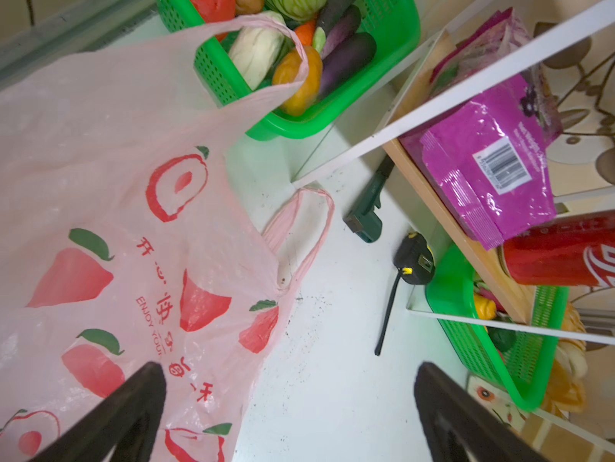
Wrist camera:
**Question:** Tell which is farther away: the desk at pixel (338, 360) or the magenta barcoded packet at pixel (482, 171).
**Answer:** the desk

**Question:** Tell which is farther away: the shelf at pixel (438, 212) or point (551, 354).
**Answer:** point (551, 354)

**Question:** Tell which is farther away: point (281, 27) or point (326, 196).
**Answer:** point (326, 196)

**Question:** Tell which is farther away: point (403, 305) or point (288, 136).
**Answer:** point (403, 305)

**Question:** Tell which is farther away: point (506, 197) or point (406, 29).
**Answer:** point (406, 29)

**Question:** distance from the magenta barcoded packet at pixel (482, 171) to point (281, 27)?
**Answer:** approx. 22.4 cm

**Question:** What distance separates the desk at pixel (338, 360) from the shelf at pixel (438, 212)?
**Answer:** approx. 23.0 cm

